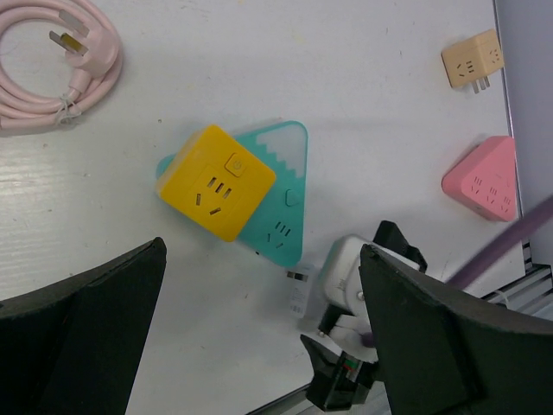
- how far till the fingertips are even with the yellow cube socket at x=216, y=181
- ~73 mm
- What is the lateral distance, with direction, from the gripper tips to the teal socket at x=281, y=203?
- Right 10 mm
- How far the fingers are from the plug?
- ~206 mm
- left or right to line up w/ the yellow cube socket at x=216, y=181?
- Left
